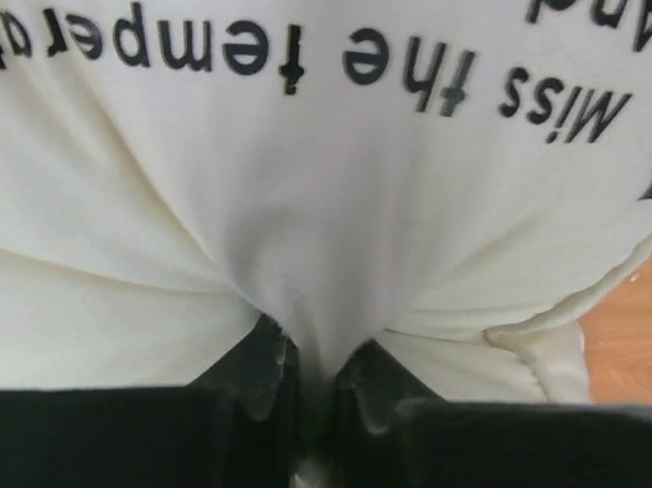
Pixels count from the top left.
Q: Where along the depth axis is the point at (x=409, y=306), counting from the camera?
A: 135 mm
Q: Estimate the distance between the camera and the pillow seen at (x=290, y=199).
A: 115 mm
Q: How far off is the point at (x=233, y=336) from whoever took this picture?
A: 136 mm
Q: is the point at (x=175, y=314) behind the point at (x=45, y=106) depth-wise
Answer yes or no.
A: Yes
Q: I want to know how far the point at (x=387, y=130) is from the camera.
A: 112 mm
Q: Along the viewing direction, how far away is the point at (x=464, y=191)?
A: 122 mm
